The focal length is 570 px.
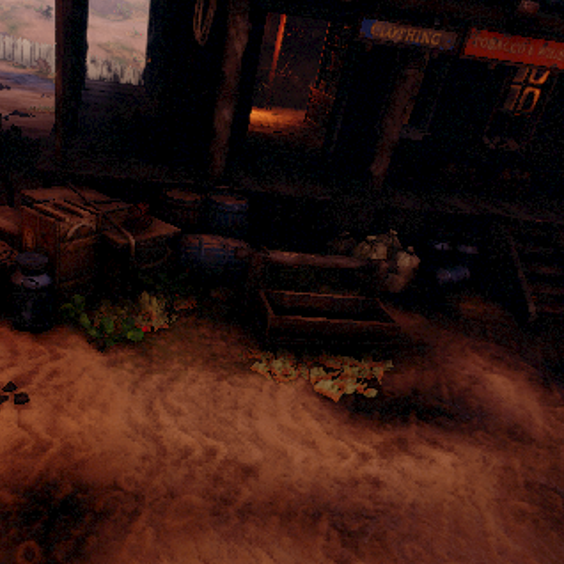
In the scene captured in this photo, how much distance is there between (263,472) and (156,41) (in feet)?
37.4

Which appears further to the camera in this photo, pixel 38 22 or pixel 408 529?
pixel 38 22

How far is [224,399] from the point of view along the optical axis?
5.39m

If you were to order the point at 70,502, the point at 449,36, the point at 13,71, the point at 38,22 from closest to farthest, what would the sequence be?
the point at 70,502 < the point at 449,36 < the point at 13,71 < the point at 38,22

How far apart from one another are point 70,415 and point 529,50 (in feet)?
25.5

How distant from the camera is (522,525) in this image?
474 centimetres

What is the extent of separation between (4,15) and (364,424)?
2967cm

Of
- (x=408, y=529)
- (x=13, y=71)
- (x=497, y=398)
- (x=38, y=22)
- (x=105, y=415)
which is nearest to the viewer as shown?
(x=408, y=529)

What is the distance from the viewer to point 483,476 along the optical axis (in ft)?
17.2

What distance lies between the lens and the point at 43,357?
17.5ft

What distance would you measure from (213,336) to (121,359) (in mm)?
1238

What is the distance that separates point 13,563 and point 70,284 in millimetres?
3543

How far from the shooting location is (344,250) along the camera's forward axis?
895 cm

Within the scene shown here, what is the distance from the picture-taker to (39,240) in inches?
235

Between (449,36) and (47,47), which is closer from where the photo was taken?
(449,36)

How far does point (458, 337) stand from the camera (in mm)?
7904

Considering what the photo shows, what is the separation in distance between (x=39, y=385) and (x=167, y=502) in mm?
1815

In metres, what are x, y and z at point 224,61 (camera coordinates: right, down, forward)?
(-0.84, -2.82, 7.99)

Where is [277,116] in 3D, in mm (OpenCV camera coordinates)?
(-274, -4084, 15590)

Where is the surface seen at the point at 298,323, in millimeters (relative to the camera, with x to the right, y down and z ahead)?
(144, 488, 6267)

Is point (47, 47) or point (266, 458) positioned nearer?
point (266, 458)

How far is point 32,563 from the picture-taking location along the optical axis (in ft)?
10.6

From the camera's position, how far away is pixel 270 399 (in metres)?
5.58
